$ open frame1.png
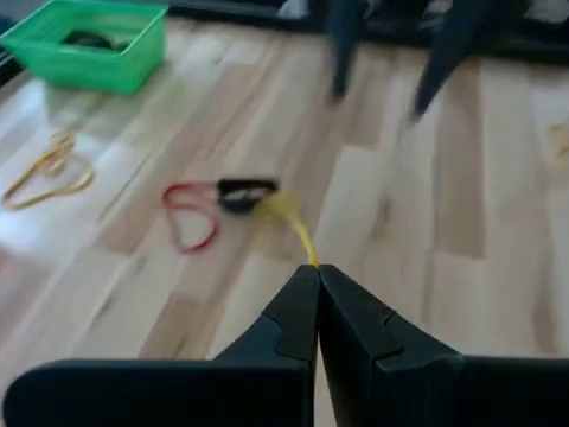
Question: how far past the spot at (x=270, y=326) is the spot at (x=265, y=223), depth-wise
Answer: 25.1 centimetres

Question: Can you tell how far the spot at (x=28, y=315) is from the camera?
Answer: 27.1 centimetres

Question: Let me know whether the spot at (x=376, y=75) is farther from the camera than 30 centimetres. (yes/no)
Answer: yes

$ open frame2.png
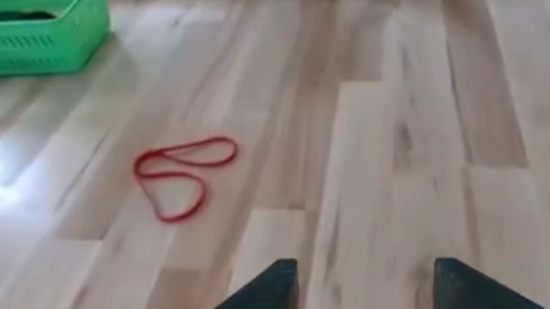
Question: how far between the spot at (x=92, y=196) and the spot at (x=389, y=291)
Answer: 21.2 centimetres

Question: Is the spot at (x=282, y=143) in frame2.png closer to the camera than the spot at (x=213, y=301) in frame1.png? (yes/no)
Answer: no

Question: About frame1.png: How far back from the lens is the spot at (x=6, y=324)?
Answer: 26.8 centimetres

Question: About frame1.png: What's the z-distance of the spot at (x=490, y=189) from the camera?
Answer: 33.8 centimetres

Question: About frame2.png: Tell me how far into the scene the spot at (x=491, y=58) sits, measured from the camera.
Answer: 40.7 centimetres

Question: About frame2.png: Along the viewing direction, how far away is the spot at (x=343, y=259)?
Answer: 27.5 centimetres

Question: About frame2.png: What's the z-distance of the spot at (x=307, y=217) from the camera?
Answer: 30.4 centimetres

